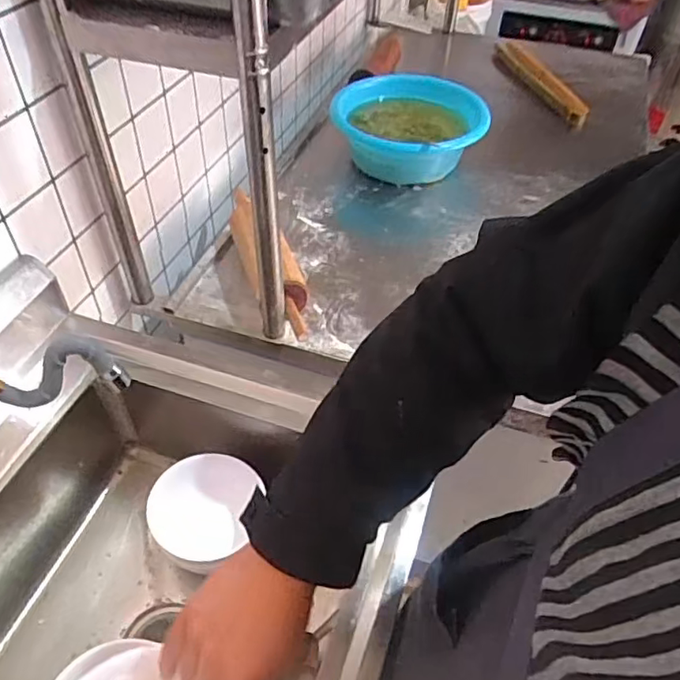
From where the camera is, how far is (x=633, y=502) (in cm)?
25.3

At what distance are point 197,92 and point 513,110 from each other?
941mm

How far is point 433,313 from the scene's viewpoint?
38.5 centimetres

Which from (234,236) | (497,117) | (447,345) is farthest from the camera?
(497,117)

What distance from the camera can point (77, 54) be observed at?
74.6 centimetres

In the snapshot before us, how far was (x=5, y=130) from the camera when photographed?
2.364ft

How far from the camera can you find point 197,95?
115.7 cm

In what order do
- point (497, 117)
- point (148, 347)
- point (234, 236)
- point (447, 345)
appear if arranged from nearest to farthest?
point (447, 345) < point (148, 347) < point (234, 236) < point (497, 117)

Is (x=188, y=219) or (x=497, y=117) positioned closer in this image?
(x=188, y=219)

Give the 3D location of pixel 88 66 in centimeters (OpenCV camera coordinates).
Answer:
(-32.8, -35.3, 76.7)

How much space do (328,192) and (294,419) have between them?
73.1 centimetres

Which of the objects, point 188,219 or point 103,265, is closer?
point 103,265

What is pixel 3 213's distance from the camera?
2.447 feet

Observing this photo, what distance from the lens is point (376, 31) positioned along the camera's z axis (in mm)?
2211

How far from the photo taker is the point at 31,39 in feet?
2.340

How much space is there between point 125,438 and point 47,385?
1.486ft

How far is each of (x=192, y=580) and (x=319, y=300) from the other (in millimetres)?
521

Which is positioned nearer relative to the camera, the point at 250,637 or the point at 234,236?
the point at 250,637

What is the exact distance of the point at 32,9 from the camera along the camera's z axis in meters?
0.695

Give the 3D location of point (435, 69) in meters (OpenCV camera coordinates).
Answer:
(0.343, -0.975, 2.189)

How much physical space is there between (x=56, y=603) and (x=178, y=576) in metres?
0.163

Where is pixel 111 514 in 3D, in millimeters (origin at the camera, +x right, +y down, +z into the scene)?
(-344, 263, 840)

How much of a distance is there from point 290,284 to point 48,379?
0.518 m
